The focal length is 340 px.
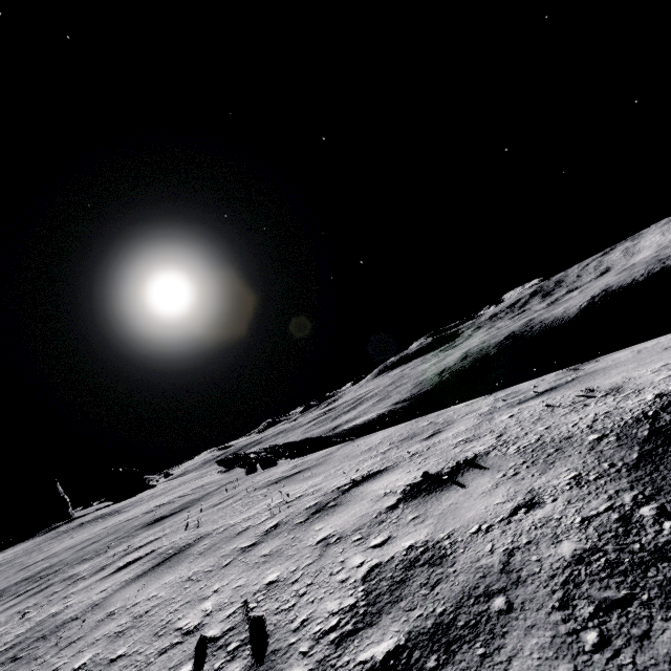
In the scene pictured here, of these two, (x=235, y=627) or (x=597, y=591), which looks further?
(x=235, y=627)

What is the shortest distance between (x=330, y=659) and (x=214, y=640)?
0.76m

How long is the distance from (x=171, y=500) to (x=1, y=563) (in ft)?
57.0

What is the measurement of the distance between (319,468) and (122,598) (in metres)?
2.93

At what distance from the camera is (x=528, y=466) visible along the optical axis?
1708mm

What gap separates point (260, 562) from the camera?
2133 mm

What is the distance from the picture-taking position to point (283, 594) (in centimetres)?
160

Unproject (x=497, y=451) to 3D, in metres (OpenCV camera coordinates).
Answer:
(1.01, 0.72, 2.09)

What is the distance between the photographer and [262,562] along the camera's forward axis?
2.12m

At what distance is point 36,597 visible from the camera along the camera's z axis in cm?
494

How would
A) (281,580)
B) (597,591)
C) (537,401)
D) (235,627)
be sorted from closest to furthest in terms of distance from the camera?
(597,591) → (235,627) → (281,580) → (537,401)

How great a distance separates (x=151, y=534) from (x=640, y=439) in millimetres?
7216

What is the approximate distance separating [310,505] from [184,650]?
4.61ft

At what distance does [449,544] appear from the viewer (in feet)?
4.49

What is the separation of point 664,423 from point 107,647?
10.4ft

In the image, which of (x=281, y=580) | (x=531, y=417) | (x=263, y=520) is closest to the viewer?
(x=281, y=580)

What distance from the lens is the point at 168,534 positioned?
502 centimetres

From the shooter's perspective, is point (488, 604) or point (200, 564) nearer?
point (488, 604)

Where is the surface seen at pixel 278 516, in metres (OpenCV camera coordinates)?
(-0.51, 1.62, 3.01)

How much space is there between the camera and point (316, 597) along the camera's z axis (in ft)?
4.75

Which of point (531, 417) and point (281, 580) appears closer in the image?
point (281, 580)

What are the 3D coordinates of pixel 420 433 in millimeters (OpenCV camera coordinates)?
(1190, 1365, 4672)

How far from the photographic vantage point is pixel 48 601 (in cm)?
415
